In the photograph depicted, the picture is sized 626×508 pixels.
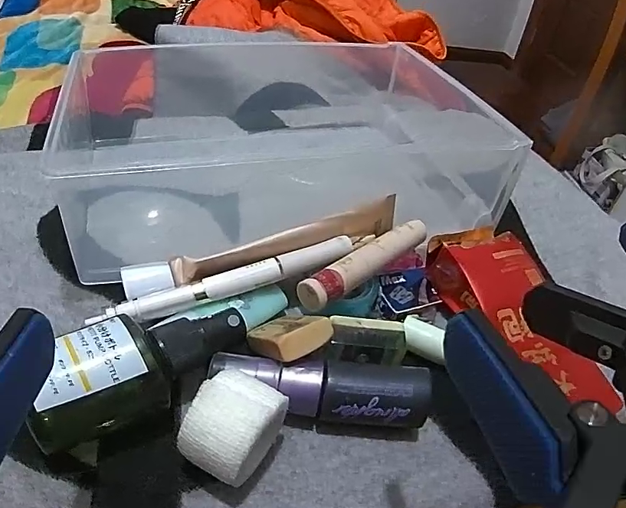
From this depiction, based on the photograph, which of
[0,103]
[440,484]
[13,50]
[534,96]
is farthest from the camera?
[534,96]

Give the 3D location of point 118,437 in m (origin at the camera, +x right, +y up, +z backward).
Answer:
(-0.073, -0.075, -0.164)

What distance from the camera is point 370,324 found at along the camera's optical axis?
20.4 centimetres

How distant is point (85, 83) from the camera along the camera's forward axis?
288mm

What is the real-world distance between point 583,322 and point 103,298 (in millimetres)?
206

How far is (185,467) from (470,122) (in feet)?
0.86

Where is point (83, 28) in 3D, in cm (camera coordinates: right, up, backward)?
(-35.2, 34.2, -60.1)

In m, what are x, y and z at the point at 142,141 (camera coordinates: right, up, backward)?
(-0.127, 0.083, -0.326)

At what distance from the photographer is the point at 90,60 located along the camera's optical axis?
280 mm

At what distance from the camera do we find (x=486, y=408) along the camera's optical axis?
92 mm

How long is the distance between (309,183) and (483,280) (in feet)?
0.33

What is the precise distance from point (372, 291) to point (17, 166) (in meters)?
0.25

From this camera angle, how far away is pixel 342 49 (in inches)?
13.39

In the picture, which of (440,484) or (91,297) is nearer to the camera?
(440,484)

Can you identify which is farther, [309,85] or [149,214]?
[309,85]

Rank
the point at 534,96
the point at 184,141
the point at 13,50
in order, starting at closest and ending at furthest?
1. the point at 184,141
2. the point at 13,50
3. the point at 534,96

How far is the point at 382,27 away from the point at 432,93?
1.255 feet

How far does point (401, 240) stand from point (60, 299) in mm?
175

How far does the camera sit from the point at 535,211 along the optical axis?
1.109ft

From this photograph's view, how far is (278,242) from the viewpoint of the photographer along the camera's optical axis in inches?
8.81

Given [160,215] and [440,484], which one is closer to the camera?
[440,484]

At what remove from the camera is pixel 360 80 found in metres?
0.36

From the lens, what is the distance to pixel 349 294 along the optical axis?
226mm
